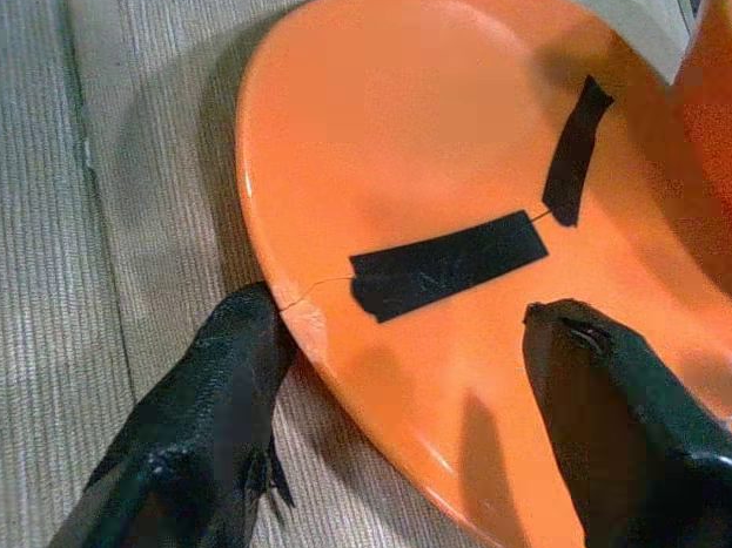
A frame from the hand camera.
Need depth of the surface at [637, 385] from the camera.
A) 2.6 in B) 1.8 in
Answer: A)
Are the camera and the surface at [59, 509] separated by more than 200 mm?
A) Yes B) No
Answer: B)
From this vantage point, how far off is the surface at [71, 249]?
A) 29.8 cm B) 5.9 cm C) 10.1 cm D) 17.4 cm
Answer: C)
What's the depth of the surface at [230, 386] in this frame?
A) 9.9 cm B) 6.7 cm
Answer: B)
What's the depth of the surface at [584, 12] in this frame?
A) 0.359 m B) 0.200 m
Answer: B)
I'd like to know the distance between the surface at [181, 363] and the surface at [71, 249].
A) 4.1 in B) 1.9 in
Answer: B)
